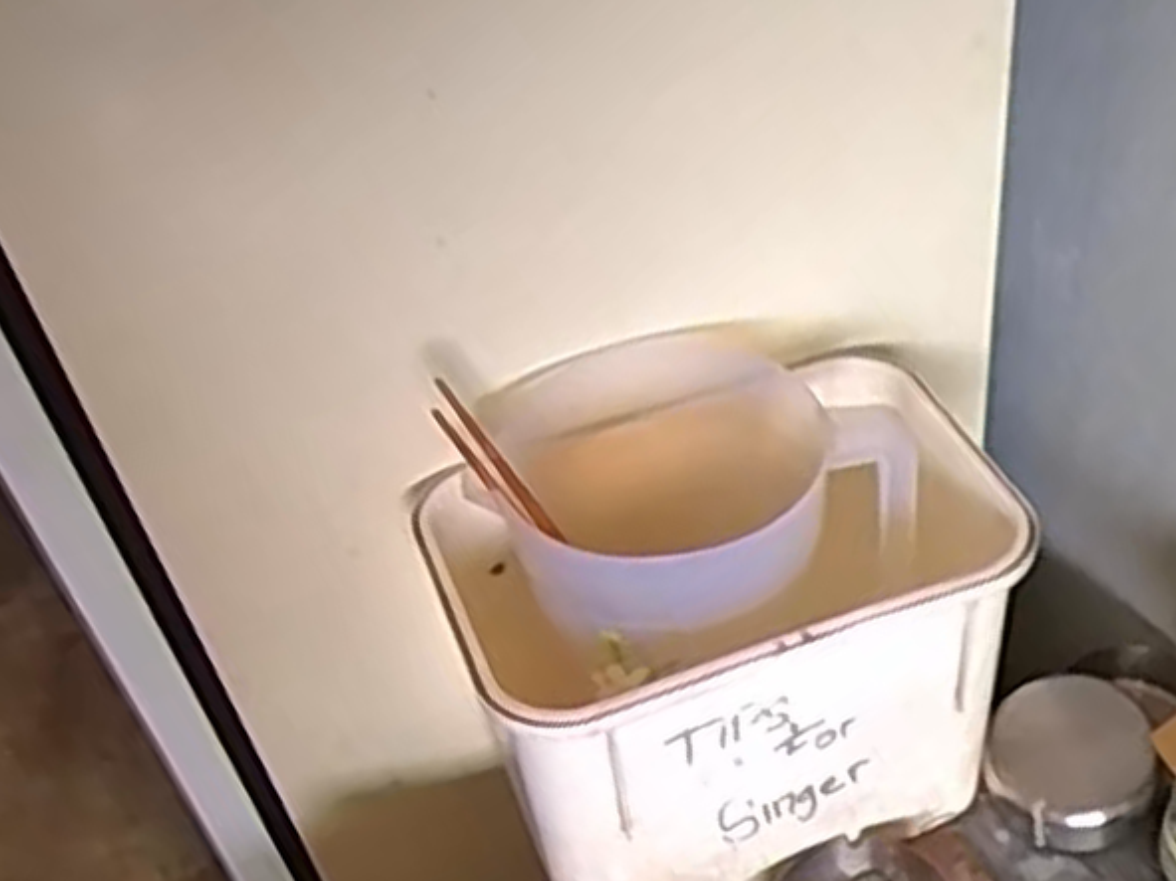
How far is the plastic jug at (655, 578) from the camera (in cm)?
71.6
